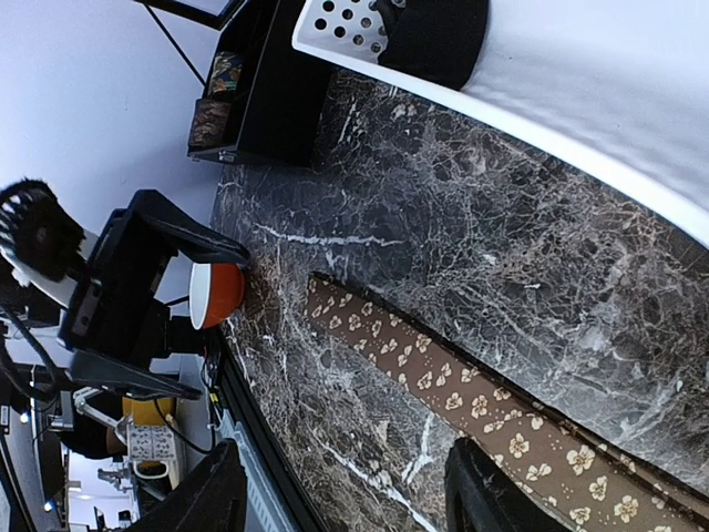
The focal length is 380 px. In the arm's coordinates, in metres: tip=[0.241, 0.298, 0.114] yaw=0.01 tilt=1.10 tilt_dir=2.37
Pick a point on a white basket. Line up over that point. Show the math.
White basket: at (599, 82)
Going straight down, the gripper lands at: (528, 409)
Offset right in the image ~ 0.061 m
Offset up in the image ~ 0.140 m
Image right, in the arm's axes = (cos(yaw), sin(yaw)) = (cos(0.01), sin(0.01)) = (1.000, 0.010)
Image up, in the arm's axes = (-sin(yaw), cos(yaw)) = (-0.010, 1.000)
Move = offset right * image right + offset up * image up = 0.061 * (1.000, 0.010) + 0.140 * (-0.010, 1.000) = (0.060, 0.141) m
Target = tip + move = (0.241, 0.298) + (0.060, 0.141) = (0.301, 0.439) m
Distance to move = sqrt(0.060**2 + 0.141**2) = 0.153 m
Already lined up (within 0.02 m)? 0.153 >= 0.02, so no
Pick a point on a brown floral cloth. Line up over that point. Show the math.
Brown floral cloth: at (594, 487)
Going straight down, the gripper lands at: (528, 409)
Offset right in the image ~ 0.034 m
Offset up in the image ~ -0.034 m
Image right, in the arm's axes = (cos(yaw), sin(yaw)) = (cos(0.01), sin(0.01)) = (1.000, 0.010)
Image up, in the arm's axes = (-sin(yaw), cos(yaw)) = (-0.010, 1.000)
Move = offset right * image right + offset up * image up = 0.034 * (1.000, 0.010) + (-0.034) * (-0.010, 1.000) = (0.034, -0.034) m
Target = tip + move = (0.241, 0.298) + (0.034, -0.034) = (0.275, 0.264) m
Distance to move = sqrt(0.034**2 + (-0.034)**2) = 0.048 m
Already lined up (within 0.02 m)? 0.048 >= 0.02, so no
